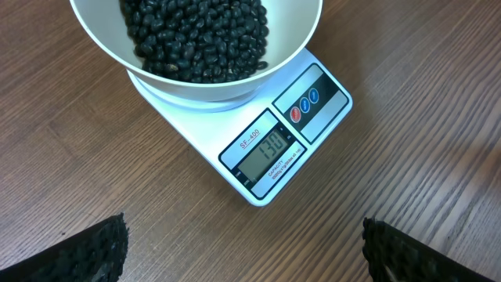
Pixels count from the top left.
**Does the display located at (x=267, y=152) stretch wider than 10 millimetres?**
yes

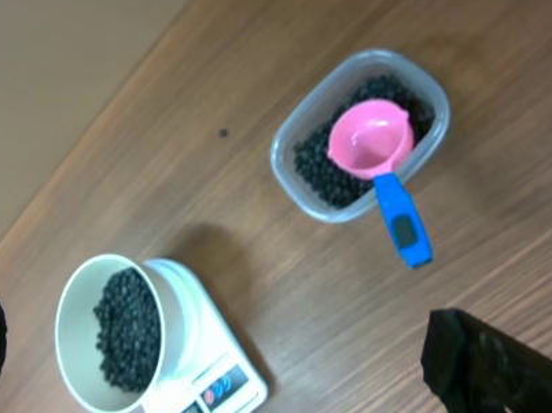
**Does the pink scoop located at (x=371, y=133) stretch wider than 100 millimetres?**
no

